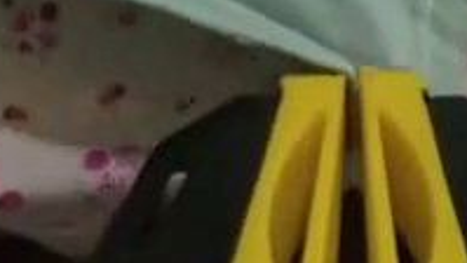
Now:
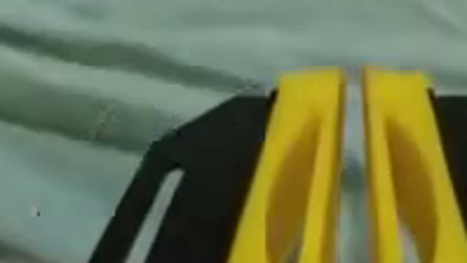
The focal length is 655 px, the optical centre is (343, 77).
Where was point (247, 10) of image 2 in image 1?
out of view
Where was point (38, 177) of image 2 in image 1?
out of view
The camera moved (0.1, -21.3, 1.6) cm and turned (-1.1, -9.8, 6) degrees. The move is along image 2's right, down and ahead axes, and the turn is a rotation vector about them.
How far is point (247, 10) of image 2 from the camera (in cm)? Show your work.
In image 1: out of view, so can't triangulate
Depth by eye ≈ 25.2 cm
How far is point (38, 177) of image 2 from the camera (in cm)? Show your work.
In image 1: out of view, so can't triangulate
Depth by eye ≈ 22.3 cm
